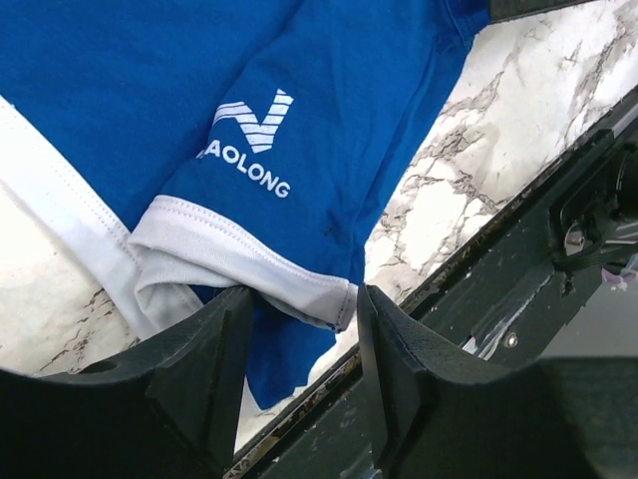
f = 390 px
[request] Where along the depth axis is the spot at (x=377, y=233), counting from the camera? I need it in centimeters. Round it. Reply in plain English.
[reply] The spot at (x=377, y=233) is at a depth of 21 cm.
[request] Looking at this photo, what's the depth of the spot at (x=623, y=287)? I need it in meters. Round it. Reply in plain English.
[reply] Looking through the camera, the spot at (x=623, y=287) is about 0.39 m away.
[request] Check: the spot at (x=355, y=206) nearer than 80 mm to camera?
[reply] No.
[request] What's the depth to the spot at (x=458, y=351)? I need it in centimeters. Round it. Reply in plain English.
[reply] Seen from the camera, the spot at (x=458, y=351) lies at a depth of 8 cm.
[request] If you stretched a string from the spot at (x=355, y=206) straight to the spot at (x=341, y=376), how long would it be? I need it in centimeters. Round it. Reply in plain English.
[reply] Taking depth into account, the spot at (x=355, y=206) and the spot at (x=341, y=376) are 10 cm apart.
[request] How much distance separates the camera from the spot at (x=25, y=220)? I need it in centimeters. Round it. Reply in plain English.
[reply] The spot at (x=25, y=220) sits 13 cm from the camera.
